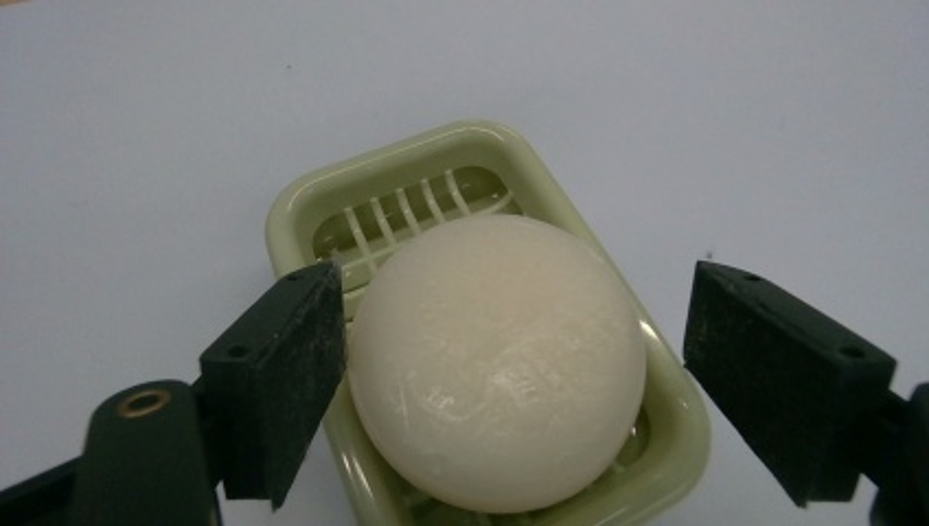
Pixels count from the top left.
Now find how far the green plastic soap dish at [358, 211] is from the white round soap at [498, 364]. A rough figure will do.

About 3 in.

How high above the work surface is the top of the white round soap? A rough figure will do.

It reaches 2 in.

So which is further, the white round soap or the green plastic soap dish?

The green plastic soap dish lies farther out.

